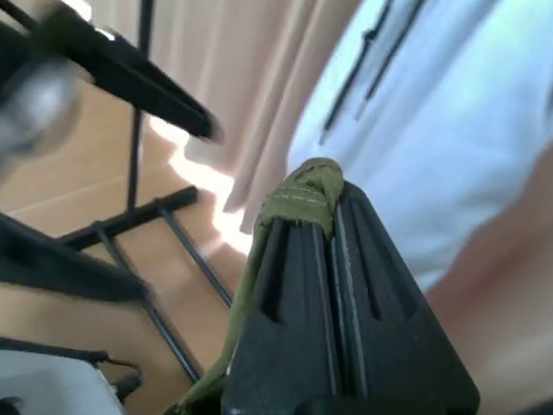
Point column 211, row 248 — depth? Reply in plain English. Answer: From where the picture was taken, point column 211, row 248 is about 105.8 centimetres away.
Point column 251, row 52 — depth? Reply in plain English. Answer: From where the picture was taken, point column 251, row 52 is about 80.6 centimetres away.
Point column 211, row 163 — depth? Reply in plain English. Answer: From where the picture was taken, point column 211, row 163 is about 112.7 centimetres away.
Point column 170, row 341 — depth? Reply in plain English. Answer: From where the picture was taken, point column 170, row 341 is about 88.2 centimetres away.
